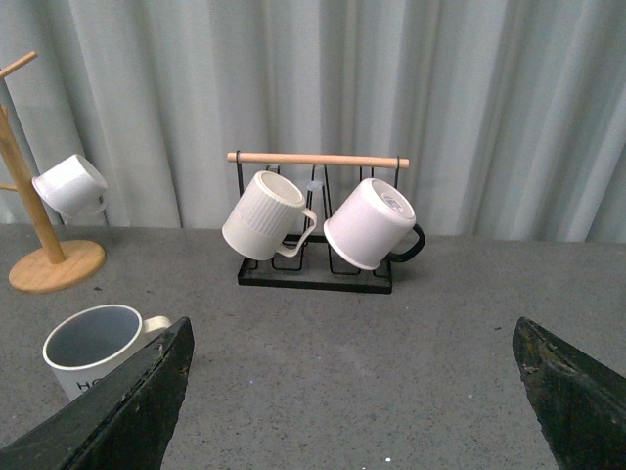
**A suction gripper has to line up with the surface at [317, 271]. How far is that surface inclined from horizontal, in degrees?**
0 degrees

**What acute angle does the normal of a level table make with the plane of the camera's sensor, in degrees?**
30 degrees

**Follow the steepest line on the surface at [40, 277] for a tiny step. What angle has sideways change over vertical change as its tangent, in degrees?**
88 degrees

